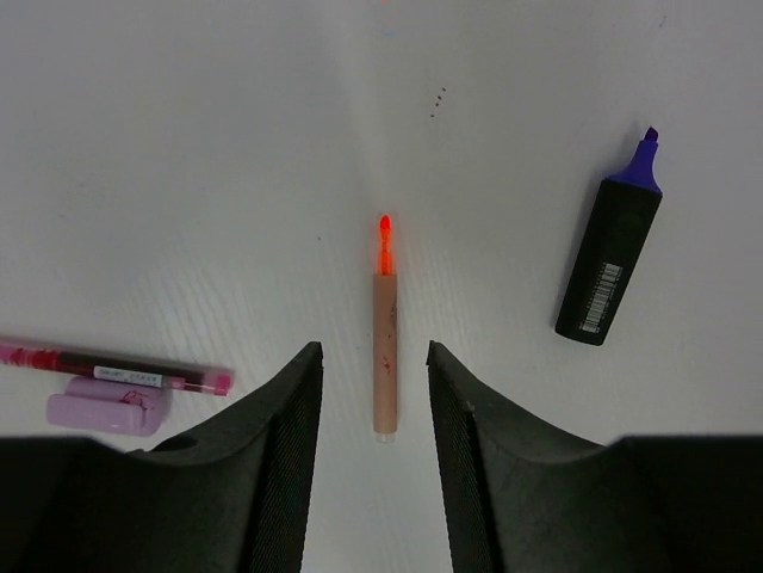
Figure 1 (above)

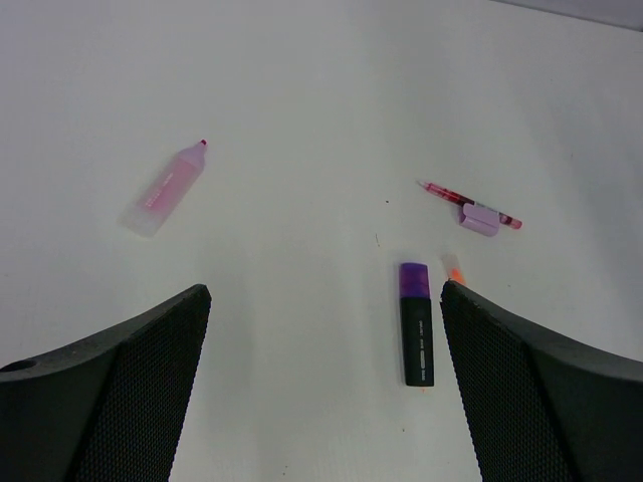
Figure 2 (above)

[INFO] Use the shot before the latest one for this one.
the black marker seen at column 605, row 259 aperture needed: 2.6 cm
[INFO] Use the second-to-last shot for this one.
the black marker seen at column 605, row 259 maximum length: 10.0 cm
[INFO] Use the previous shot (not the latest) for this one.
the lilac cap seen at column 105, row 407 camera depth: 20.2 cm
